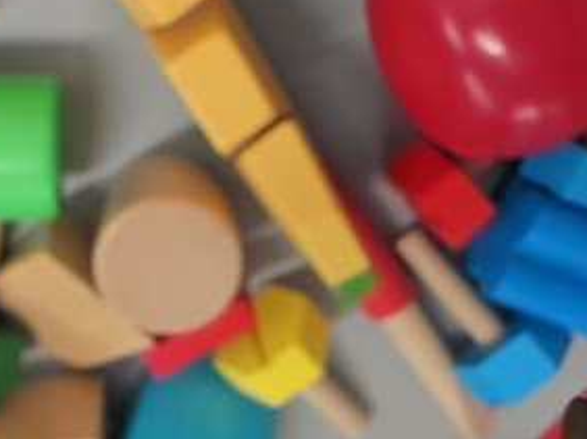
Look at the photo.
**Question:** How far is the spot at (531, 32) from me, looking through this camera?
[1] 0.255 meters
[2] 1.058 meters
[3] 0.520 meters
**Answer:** [1] 0.255 meters

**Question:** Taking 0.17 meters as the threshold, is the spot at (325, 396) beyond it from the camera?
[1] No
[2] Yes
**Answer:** [2] Yes

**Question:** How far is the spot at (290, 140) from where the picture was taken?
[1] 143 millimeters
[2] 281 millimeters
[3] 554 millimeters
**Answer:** [2] 281 millimeters

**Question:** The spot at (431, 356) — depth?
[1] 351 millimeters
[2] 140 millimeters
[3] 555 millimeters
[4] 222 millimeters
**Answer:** [1] 351 millimeters

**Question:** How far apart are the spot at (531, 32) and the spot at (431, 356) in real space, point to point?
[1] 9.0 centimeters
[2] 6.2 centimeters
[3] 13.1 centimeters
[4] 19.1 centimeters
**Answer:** [3] 13.1 centimeters

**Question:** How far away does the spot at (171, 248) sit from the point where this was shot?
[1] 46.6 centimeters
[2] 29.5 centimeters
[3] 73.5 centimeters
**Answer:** [2] 29.5 centimeters

